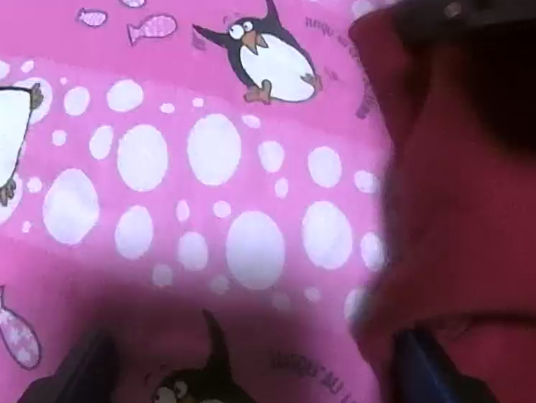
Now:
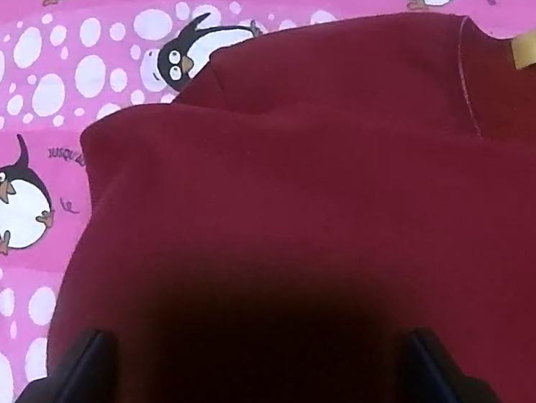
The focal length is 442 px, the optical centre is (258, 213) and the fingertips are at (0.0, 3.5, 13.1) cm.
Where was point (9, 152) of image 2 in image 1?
[254, 6]
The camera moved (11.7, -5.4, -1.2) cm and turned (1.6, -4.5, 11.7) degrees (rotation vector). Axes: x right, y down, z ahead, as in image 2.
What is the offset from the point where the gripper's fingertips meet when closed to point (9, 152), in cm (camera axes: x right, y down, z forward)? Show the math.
In image 1: (254, 6)
Lens distortion: too large to triangulate
Depth ≈ 19.1 cm
Right of the camera ≈ -12.2 cm
Down from the camera ≈ -3.0 cm
Offset = (right, down, depth) − fingertips = (-12.2, -3.0, 19.1) − (0.0, 3.5, 13.1) = (-12.2, -6.5, 6.0) cm
Is that point where the fingertips would close? no
